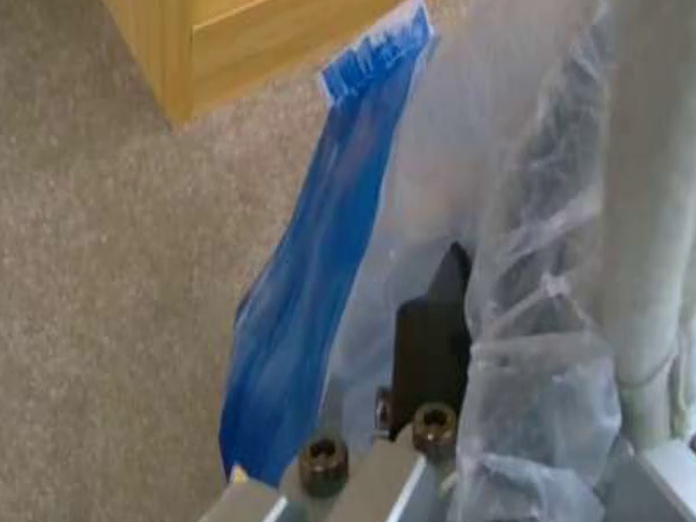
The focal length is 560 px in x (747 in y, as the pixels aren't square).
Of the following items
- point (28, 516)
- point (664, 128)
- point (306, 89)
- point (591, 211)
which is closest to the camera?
point (664, 128)

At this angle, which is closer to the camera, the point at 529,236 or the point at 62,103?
the point at 529,236

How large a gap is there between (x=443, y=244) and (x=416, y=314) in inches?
0.74

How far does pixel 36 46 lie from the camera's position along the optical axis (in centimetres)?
51.0

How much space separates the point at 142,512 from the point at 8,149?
0.240 m

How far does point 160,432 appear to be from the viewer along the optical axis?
42.5 cm

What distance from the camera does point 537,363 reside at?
0.315 feet

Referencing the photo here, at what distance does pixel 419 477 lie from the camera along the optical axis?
0.085 metres

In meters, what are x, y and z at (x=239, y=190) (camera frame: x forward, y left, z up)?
(0.509, 0.093, 0.046)

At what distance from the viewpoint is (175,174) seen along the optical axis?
1.634ft

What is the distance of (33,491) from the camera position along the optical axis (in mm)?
392

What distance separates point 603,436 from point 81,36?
0.540 meters

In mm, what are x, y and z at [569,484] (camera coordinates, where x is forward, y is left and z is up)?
(90, -38, -29)

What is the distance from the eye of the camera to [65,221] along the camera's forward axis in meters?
0.461

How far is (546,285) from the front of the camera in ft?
0.328

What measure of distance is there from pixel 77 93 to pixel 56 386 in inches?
7.59

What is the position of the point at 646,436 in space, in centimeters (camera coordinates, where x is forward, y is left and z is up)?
(9.5, -5.5, -2.4)

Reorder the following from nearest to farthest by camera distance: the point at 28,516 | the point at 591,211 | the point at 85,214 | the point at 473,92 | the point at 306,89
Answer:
the point at 591,211
the point at 473,92
the point at 28,516
the point at 85,214
the point at 306,89

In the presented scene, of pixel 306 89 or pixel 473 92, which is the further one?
pixel 306 89

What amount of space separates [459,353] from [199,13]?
1.313 feet

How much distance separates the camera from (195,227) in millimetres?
486

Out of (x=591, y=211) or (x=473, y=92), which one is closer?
(x=591, y=211)

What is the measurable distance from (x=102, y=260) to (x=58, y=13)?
7.36 inches
